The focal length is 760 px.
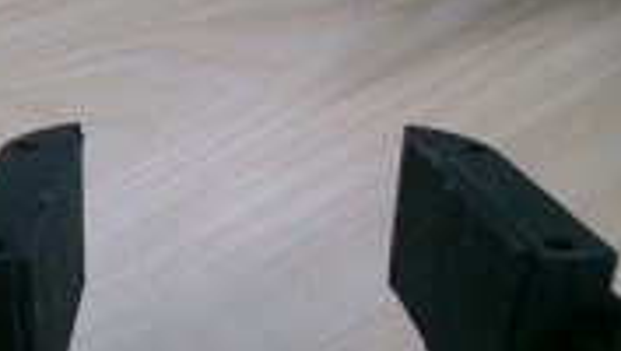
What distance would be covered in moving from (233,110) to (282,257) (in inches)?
1.73

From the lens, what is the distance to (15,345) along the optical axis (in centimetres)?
7.5

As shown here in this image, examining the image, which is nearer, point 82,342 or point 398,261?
point 398,261

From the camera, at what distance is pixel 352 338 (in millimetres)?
165

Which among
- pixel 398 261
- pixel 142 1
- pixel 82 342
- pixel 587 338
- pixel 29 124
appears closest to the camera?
pixel 587 338

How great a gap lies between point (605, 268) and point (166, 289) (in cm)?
10.3

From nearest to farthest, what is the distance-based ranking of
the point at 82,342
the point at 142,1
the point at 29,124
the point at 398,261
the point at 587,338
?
the point at 587,338
the point at 398,261
the point at 82,342
the point at 29,124
the point at 142,1

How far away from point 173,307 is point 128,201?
29 mm

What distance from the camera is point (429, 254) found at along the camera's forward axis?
10.5cm

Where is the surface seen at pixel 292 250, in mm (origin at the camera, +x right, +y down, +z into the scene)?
(-5, 17, 175)

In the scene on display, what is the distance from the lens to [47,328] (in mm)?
82

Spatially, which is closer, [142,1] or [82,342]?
[82,342]

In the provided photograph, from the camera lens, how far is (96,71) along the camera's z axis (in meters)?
0.20

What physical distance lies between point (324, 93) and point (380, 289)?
58 mm

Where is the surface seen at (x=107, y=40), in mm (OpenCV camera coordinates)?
(-56, -37, 204)

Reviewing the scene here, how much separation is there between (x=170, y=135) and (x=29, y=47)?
48 mm

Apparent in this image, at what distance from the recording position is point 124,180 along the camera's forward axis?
0.18 m

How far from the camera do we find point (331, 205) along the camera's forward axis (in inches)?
7.25

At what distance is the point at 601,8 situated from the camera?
0.24m

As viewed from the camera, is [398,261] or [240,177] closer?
[398,261]

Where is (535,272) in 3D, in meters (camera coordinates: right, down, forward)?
(0.022, 0.010, 0.081)

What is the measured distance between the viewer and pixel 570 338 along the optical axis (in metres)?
0.08

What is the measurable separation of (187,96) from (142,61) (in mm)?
17
